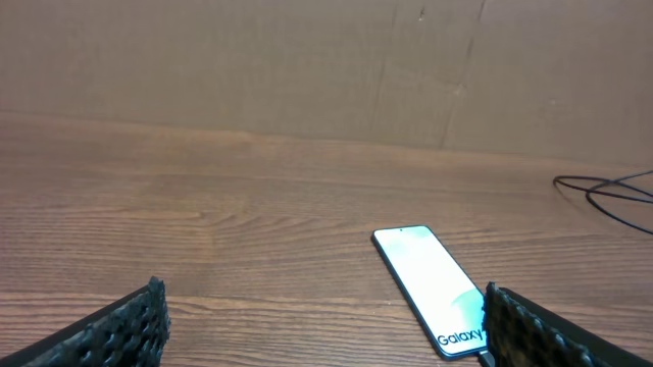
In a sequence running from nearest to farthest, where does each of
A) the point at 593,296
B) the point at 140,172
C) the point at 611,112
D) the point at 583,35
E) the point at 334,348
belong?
the point at 334,348, the point at 593,296, the point at 140,172, the point at 583,35, the point at 611,112

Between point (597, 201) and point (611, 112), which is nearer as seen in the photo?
point (597, 201)

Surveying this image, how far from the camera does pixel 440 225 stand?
425mm

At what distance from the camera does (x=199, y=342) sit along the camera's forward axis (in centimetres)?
25.5

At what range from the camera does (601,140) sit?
2.200 ft

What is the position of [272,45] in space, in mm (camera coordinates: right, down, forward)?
(-90, -231, 549)

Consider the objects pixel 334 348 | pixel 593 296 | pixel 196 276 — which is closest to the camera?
pixel 334 348

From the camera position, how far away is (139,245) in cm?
33.5

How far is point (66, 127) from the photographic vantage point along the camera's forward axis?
1.782 feet

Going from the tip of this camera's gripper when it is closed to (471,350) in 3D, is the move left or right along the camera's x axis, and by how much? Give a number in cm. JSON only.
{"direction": "right", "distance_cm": 11.9}

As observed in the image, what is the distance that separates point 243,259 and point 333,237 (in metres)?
0.104

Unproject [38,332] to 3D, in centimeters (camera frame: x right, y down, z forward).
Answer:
(-21.8, 11.2, 24.7)

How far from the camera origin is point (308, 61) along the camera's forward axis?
565mm

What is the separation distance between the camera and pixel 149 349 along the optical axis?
87 mm

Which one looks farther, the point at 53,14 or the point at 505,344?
the point at 53,14

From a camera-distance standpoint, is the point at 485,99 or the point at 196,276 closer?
the point at 196,276

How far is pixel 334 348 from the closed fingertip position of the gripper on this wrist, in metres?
0.195

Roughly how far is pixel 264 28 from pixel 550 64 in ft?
1.666

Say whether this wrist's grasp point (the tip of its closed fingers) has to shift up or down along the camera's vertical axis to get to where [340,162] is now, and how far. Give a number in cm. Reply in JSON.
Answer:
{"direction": "up", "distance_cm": 6.9}

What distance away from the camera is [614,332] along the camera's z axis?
0.311 m

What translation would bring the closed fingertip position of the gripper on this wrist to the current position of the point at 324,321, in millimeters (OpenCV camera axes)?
(-1, 84, 189)

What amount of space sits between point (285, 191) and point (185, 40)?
0.312 meters

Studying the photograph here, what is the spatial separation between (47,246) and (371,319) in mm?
319

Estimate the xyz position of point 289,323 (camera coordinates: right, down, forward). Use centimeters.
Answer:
(-3.2, 11.7, 27.8)

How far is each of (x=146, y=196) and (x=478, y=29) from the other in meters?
0.572

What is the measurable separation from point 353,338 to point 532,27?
588 millimetres

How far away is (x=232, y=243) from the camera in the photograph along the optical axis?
1.161ft
